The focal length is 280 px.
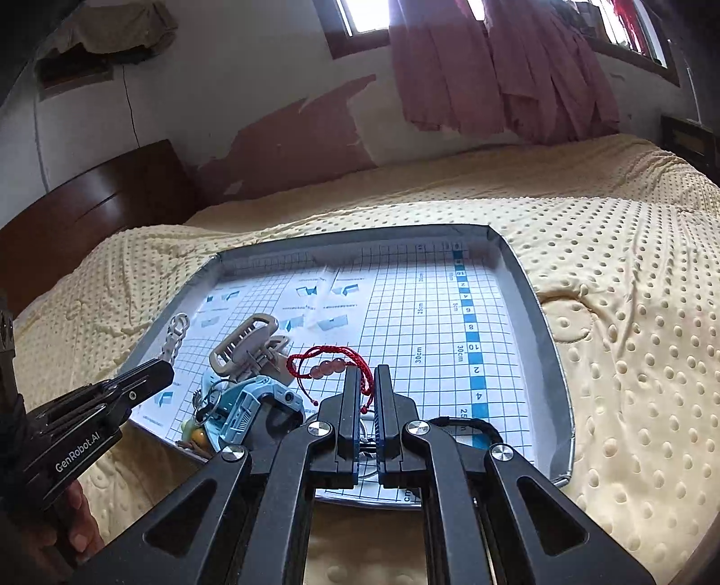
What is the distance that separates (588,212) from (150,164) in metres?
1.435

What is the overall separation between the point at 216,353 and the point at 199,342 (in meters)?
0.077

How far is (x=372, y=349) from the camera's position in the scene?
0.652 feet

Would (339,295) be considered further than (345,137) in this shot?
No

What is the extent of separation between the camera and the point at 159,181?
2.901 feet

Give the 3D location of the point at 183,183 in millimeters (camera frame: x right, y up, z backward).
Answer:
(-843, 570, -1020)

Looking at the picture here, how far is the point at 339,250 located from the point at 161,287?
1.110 feet

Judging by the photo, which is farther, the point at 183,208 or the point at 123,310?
the point at 183,208

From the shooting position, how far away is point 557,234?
0.834ft

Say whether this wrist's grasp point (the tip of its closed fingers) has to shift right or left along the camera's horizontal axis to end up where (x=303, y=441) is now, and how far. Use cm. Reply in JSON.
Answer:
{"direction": "left", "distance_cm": 1.8}

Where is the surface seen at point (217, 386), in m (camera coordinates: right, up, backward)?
(-0.098, -0.057, -0.165)

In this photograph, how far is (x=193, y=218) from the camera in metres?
0.838

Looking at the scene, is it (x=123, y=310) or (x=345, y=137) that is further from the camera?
(x=345, y=137)

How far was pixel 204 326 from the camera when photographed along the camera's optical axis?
0.267 m

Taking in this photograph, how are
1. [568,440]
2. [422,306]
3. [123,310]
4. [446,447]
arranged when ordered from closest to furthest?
[446,447] < [568,440] < [422,306] < [123,310]

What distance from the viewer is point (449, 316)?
0.681ft

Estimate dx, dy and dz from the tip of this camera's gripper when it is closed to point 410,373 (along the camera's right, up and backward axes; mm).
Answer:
(31, -9, -46)

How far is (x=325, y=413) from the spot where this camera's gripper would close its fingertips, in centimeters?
4.2

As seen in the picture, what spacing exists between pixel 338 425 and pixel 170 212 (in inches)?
50.46

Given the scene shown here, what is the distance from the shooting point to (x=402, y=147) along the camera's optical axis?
0.917 meters

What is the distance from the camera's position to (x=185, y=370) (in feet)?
0.715

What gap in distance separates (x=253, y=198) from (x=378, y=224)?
1009 millimetres

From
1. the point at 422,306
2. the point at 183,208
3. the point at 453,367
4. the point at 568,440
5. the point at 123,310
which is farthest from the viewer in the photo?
the point at 183,208

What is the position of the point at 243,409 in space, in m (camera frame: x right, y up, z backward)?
(-0.057, -0.051, -0.119)

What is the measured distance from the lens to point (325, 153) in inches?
38.87

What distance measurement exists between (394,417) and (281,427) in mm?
77

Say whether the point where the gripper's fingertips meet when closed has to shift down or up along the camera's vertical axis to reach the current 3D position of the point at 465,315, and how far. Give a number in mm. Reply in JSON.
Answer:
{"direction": "up", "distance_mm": 27}
